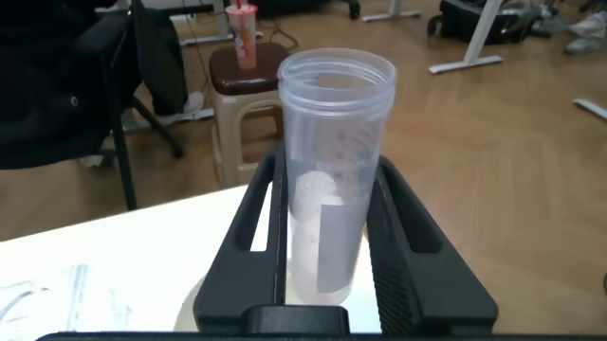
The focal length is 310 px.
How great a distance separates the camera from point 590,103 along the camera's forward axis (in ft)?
5.534

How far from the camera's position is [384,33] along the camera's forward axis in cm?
234.8

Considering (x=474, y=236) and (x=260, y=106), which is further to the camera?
(x=474, y=236)

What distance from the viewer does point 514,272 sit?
1.001 meters

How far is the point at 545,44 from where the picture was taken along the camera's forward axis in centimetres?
225.7

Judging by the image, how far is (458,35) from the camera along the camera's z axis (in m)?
2.243

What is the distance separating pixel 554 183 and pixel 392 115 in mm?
760

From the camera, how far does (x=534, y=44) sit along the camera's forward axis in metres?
2.254

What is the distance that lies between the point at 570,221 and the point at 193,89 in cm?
186.4

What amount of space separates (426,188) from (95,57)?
118.7 cm

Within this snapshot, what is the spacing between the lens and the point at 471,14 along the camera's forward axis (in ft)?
6.683

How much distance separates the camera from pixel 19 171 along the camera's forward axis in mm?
1313

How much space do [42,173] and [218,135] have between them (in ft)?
2.867

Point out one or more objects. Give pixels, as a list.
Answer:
- clear tube (337, 142)

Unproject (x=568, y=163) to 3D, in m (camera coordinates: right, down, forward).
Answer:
(1.204, -0.047, 1.370)

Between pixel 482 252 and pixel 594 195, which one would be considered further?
pixel 594 195

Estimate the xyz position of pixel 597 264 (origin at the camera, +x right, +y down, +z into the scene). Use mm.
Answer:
(996, 306, 1026)

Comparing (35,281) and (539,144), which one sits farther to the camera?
(539,144)
